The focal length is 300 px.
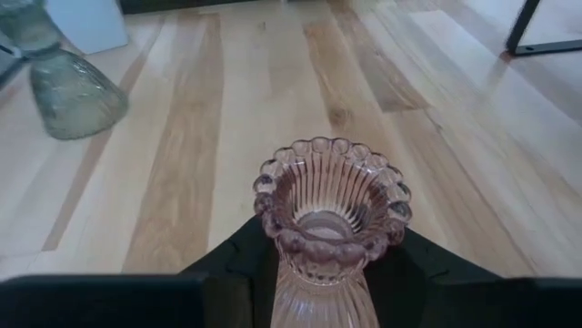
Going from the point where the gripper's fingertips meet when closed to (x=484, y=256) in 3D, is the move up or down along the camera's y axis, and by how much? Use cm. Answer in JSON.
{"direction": "down", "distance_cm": 2.8}

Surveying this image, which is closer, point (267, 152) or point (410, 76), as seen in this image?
point (267, 152)

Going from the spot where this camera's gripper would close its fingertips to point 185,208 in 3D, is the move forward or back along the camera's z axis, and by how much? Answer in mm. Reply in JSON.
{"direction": "forward", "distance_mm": 74}

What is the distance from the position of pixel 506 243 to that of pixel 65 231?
249 millimetres

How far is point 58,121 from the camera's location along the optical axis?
230 millimetres

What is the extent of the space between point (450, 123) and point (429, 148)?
3.3 cm

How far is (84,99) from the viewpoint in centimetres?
23.1

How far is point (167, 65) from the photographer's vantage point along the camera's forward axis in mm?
308

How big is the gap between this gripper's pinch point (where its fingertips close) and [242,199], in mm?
85

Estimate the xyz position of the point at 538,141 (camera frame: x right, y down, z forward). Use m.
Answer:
(0.167, -0.016, 0.198)

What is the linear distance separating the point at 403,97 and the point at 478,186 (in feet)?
0.317

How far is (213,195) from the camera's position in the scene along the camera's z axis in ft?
0.616

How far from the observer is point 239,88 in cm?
26.8

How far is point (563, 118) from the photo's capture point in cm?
21.1

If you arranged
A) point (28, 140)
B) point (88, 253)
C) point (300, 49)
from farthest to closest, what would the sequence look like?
point (300, 49), point (28, 140), point (88, 253)

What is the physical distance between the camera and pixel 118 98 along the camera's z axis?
9.98 inches

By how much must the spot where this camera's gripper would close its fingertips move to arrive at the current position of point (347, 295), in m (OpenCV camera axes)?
(0.015, 0.041, 0.026)

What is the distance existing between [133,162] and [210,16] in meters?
0.260

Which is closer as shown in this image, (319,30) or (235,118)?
(235,118)

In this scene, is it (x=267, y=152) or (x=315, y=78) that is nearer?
(x=267, y=152)

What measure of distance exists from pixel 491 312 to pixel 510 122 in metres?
0.221

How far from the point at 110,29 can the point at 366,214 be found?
368 mm

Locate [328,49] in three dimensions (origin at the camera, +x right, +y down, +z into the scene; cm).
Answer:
(3.8, -11.8, 30.4)

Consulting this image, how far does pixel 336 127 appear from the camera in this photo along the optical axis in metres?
0.223

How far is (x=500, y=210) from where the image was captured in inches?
6.53

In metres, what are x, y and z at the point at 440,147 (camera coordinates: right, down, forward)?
(0.102, -0.012, 0.202)

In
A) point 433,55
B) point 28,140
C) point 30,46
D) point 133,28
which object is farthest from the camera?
point 133,28
